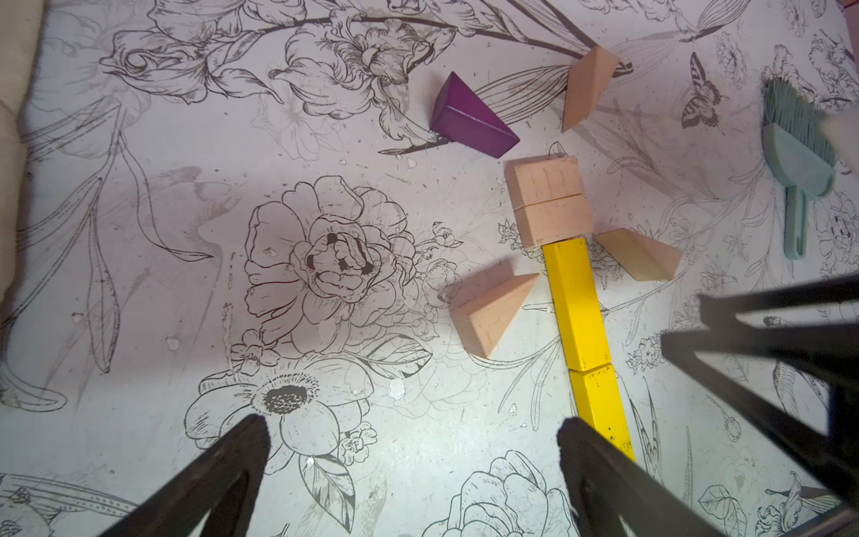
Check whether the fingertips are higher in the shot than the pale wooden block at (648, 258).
no

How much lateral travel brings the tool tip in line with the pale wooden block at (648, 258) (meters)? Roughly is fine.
0.19 to the right

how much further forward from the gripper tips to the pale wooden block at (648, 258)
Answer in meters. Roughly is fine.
0.15

